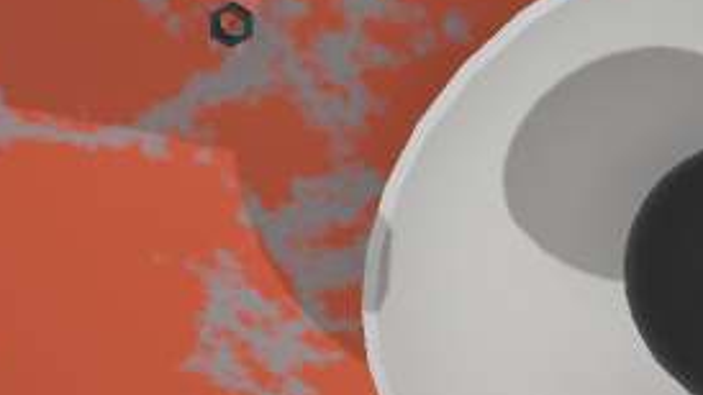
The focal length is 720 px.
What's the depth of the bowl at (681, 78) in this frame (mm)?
177 mm.

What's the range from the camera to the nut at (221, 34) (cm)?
18 cm.

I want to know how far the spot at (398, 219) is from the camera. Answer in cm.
16 cm.

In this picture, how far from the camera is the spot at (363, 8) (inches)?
7 in.

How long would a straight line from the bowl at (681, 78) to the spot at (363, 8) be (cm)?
8 cm.

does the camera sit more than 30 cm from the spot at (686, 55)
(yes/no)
No.

